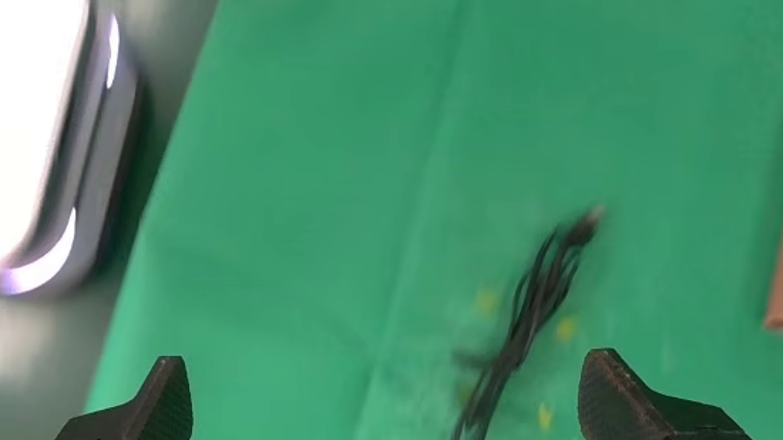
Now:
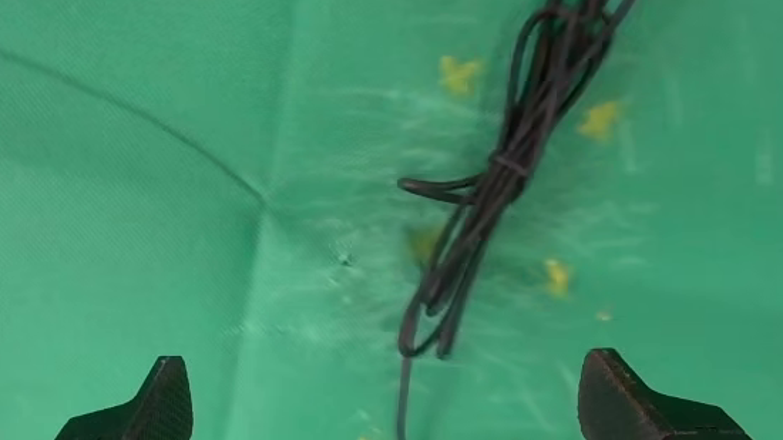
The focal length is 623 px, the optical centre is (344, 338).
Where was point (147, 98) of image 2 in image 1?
[319, 302]
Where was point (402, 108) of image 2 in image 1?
[454, 316]
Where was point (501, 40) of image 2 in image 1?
[509, 284]
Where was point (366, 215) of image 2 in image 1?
[432, 372]
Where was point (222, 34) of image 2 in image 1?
[362, 273]
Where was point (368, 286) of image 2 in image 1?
[431, 414]
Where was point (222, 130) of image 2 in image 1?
[356, 321]
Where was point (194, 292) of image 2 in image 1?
[330, 410]
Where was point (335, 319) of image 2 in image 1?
[410, 432]
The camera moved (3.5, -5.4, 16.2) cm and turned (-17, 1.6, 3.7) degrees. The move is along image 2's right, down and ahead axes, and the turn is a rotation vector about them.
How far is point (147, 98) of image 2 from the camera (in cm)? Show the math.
In image 1: (319, 302)
Lens distortion: small
Corrected for the turn = (319, 302) rotated by (17, -1.6, -3.7) degrees = (291, 110)
Disparity in x = 291 − 147 = 144 px
Pixels from centre = 291 − 344 = -53 px
Depth = (focal length × move right − pixels from centre × move ahead) / disparity = (623 × 3.5 − (-53) × 16.2) / 144 = (2180.5 − (-858.6)) / 144 = 3039.1 / 144 = 21.1 cm
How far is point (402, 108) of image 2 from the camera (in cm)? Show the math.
In image 1: (454, 316)
Lens distortion: small
Corrected for the turn = (454, 316) rotated by (17, -1.6, -3.7) degrees = (434, 117)
Disparity in x = 434 − 402 = 32 px
Pixels from centre = 434 − 344 = 90 px
Depth = (focal length × move right − pixels from centre × move ahead) / disparity = (623 × 3.5 − 90 × 16.2) / 32 = (2180.5 − 1458) / 32 = 722.5 / 32 = 22.6 cm
